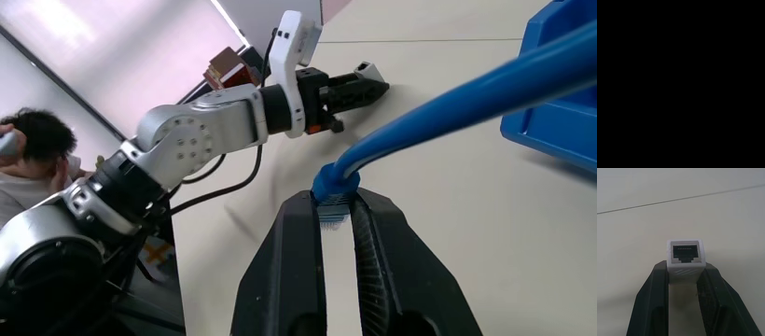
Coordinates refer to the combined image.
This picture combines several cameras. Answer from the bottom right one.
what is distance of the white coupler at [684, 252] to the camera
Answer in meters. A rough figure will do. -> Close to 0.08 m.
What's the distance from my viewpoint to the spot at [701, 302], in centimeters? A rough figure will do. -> About 8 cm.
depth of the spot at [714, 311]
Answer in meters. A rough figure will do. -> It's about 0.06 m away.
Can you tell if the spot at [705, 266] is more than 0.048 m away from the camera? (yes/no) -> yes
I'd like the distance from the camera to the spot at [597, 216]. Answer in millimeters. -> Approximately 156 mm.
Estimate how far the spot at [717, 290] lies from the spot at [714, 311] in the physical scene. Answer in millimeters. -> Roughly 9 mm.
